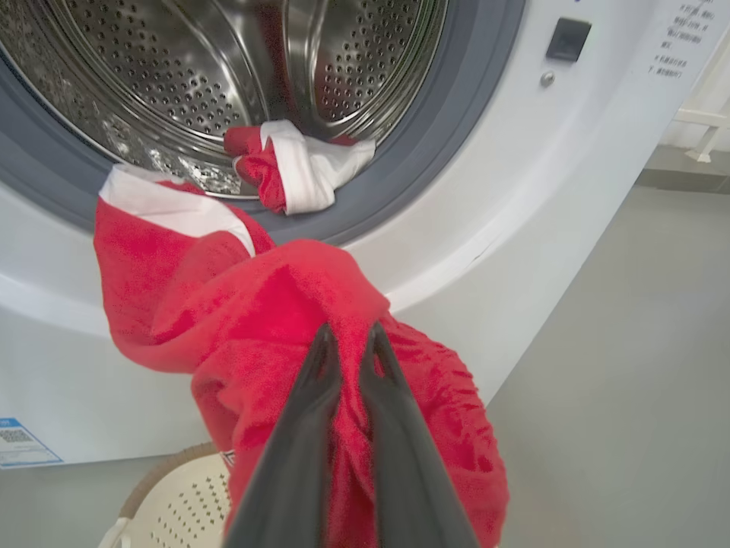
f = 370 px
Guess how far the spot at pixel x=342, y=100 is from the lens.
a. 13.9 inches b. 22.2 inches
b. 22.2 inches
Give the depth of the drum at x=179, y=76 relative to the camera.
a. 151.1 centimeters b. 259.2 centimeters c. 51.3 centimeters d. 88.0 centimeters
c. 51.3 centimeters
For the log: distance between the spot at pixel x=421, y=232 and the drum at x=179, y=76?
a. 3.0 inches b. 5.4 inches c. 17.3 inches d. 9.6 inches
c. 17.3 inches
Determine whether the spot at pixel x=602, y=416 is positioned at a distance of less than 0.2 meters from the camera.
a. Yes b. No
b. No
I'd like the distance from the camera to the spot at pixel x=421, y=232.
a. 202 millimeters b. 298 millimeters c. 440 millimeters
b. 298 millimeters
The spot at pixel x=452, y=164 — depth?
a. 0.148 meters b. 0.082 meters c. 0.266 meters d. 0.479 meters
c. 0.266 meters
